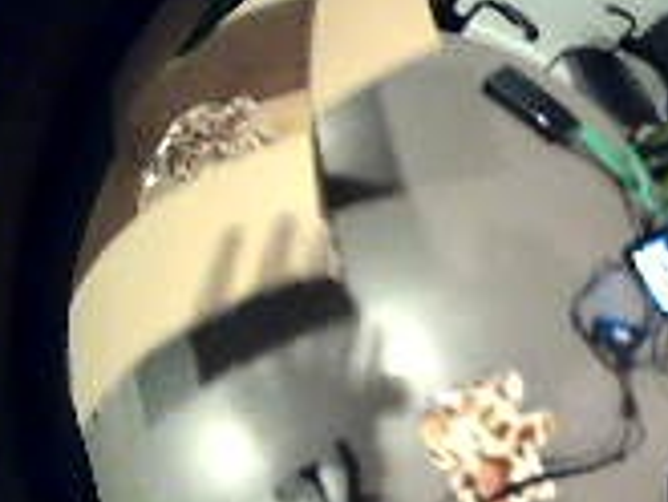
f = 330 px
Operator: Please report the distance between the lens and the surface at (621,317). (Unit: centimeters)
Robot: The surface at (621,317) sits about 30.4 cm away.
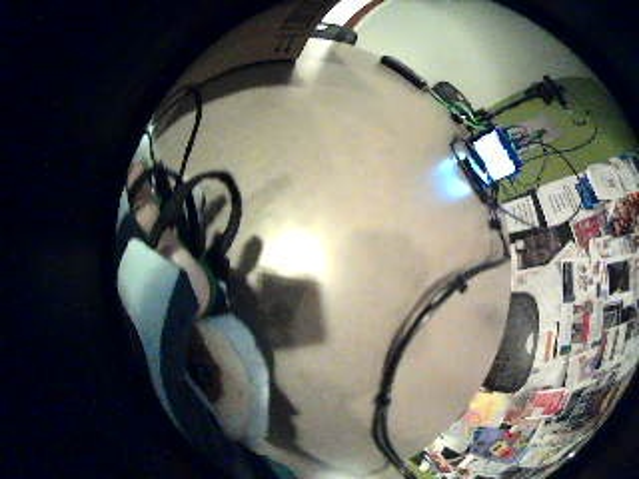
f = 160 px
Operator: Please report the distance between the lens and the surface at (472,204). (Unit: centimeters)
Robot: The surface at (472,204) sits about 23.5 cm away.
